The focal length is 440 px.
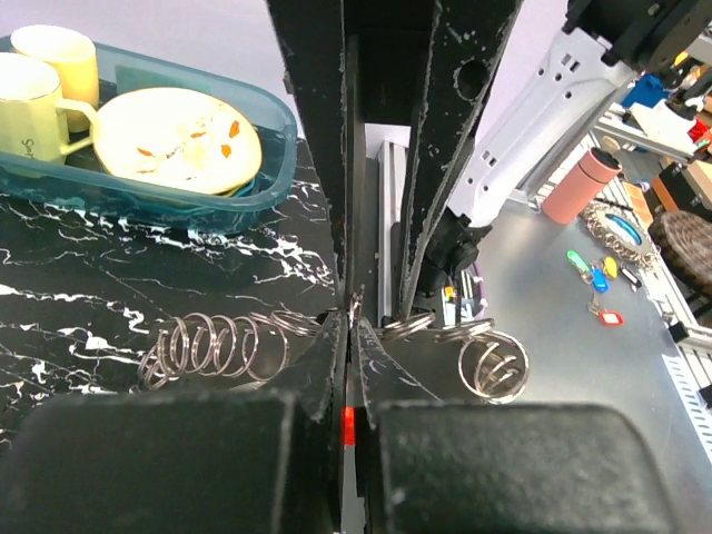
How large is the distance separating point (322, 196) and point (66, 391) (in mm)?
402

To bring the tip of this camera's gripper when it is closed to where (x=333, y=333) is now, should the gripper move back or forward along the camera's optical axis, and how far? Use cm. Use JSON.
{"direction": "back", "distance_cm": 3.1}

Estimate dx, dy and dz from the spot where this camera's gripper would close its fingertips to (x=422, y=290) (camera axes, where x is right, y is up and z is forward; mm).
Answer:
(86, -7, 420)

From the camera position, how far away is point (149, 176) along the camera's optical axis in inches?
20.38

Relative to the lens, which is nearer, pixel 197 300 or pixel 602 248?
pixel 197 300

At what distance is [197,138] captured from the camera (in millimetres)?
579

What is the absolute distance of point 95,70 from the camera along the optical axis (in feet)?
1.739

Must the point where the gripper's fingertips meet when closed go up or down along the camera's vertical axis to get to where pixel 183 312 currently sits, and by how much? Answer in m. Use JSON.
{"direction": "down", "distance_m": 0.025}

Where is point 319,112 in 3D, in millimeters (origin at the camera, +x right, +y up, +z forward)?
(-10, 44, 119)

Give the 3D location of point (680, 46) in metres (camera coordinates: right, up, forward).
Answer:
(0.259, 0.181, 0.345)

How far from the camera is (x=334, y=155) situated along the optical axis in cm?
12.5

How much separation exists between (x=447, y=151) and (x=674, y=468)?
24.90 inches

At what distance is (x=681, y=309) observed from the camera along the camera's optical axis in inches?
29.82

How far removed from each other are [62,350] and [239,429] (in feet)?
1.509

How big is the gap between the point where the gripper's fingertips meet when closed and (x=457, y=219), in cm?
34.7

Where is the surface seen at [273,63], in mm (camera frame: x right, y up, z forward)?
(-135, 331, 690)

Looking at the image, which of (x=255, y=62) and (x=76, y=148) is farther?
(x=255, y=62)

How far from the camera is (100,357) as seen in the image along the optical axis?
1.339 ft

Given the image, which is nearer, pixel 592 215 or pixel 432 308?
pixel 432 308

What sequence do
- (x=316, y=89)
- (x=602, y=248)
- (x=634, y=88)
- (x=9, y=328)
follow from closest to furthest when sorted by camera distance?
1. (x=316, y=89)
2. (x=9, y=328)
3. (x=602, y=248)
4. (x=634, y=88)

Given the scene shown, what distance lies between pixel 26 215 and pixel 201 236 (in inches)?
7.29

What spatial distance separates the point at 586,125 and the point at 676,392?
0.442 meters

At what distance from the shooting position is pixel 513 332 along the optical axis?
23.62 inches

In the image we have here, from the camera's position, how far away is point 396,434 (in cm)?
3.4

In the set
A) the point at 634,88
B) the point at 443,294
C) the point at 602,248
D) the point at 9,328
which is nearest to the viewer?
the point at 9,328

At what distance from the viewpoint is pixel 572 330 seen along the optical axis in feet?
2.100

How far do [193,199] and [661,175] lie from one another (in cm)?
262.7
